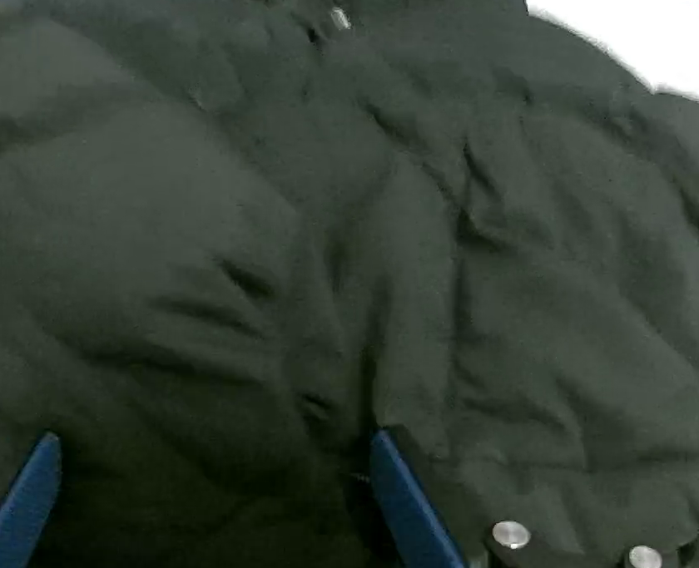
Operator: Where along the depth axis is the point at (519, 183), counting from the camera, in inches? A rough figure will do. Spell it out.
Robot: Six inches.
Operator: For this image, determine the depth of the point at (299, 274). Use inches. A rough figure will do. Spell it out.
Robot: Five inches.
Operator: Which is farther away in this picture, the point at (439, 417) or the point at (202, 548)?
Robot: The point at (439, 417).
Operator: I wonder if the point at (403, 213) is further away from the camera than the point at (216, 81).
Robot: No.
